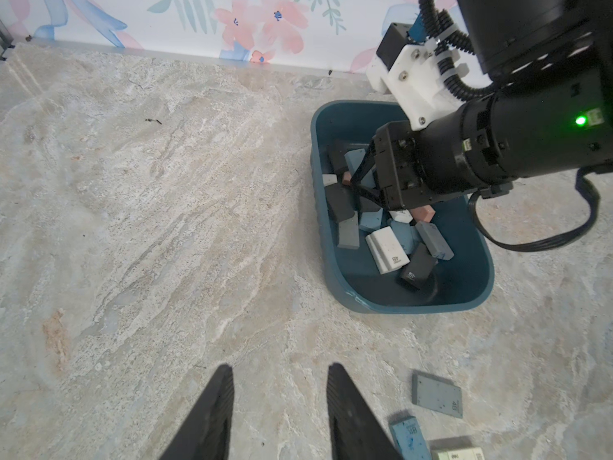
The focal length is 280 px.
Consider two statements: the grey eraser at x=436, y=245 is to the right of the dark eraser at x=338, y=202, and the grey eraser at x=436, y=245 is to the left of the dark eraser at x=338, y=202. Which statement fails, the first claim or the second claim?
the second claim

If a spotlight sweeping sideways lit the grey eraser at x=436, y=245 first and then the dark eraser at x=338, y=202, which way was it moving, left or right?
left

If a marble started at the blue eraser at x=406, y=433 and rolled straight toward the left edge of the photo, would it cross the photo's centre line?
yes

